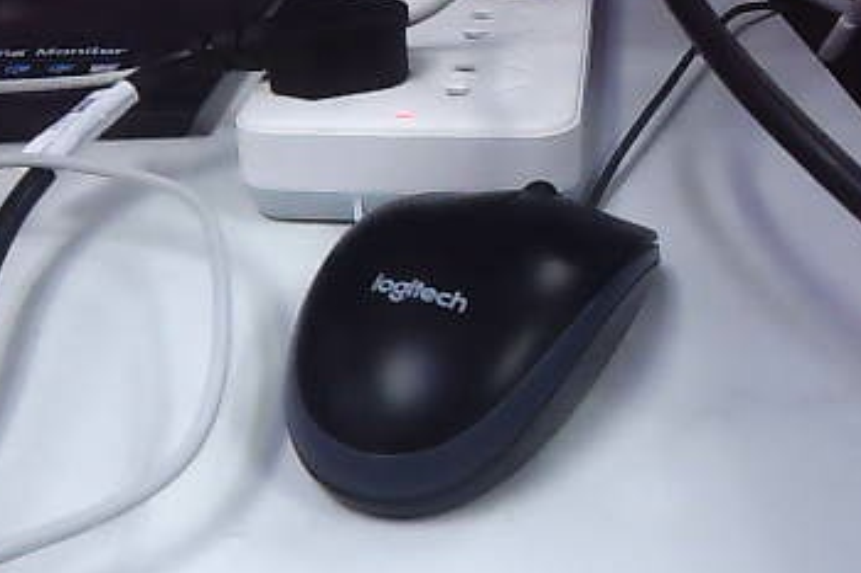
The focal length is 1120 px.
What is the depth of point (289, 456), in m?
0.23
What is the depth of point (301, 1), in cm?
30.8
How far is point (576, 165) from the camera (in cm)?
28.9
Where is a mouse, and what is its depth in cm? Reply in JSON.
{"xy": [463, 318], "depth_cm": 20.9}
